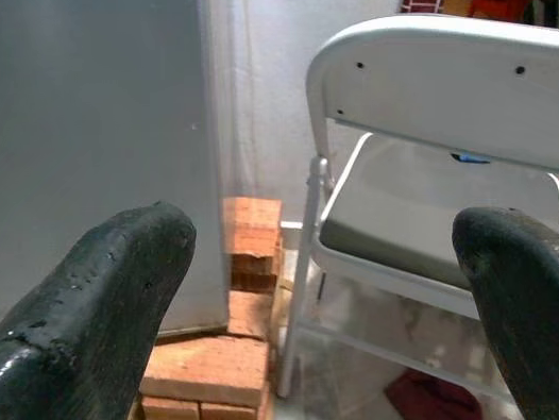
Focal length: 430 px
**Question:** How far is the spot at pixel 243,410 from where the picture was taken in centimetres? No need to be exact. Answer in a sentence.
**Answer:** The spot at pixel 243,410 has a depth from the camera of 74 cm.

**Question:** So how far away from us is the spot at pixel 337,300 in this picture in centimetres? No need to be exact. Answer in a sentence.
**Answer:** Looking through the camera, the spot at pixel 337,300 is about 106 cm away.

**Question:** The spot at pixel 283,285 closer than the red cloth seen at 429,402? (Y/N)
**Answer:** N

**Question:** Calculate the distance from the spot at pixel 534,312 to the spot at pixel 243,410. [centimetres] No need to be exact. Answer in a sentence.
**Answer:** In the real scene, the spot at pixel 534,312 and the spot at pixel 243,410 are separated by 74 cm, point to point.

**Question:** Give me the depth of the spot at pixel 524,108. [centimetres] No need to be exact. Answer in a sentence.
**Answer:** The estimated depth of the spot at pixel 524,108 from the camera is 42 cm.

**Question:** Estimate how far from the lens the spot at pixel 530,112 is. [centimetres] No need to be exact. Answer in a sentence.
**Answer:** The spot at pixel 530,112 has a depth from the camera of 42 cm.

